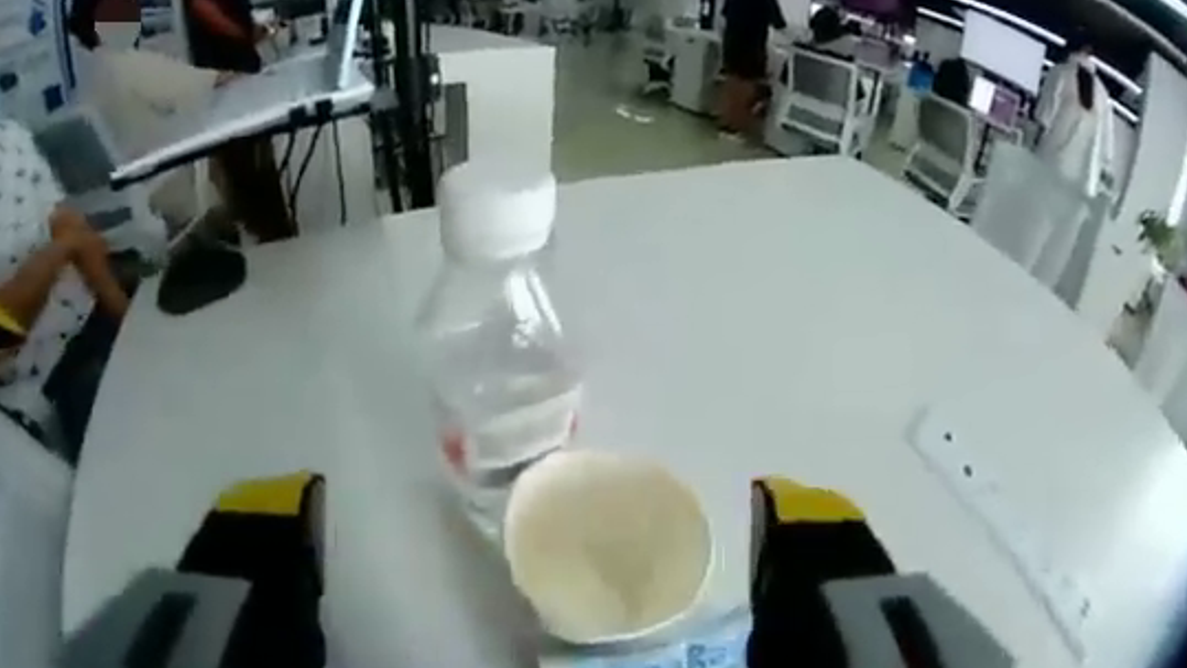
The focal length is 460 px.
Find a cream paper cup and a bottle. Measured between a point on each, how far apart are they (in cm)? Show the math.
Cream paper cup: at (606, 541), depth ≈ 13.8 cm
Bottle: at (503, 375), depth ≈ 13.5 cm
Offset across the image ≈ 6.9 cm
Depth offset = 13.8 − 13.5 = 0.3 cm
Total distance = √(offset across the image² + depth offset²) = √(6.9² + 0.3²) = 6.9 cm
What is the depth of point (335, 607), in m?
0.165
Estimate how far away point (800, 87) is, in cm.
212.6
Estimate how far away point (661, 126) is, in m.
3.192
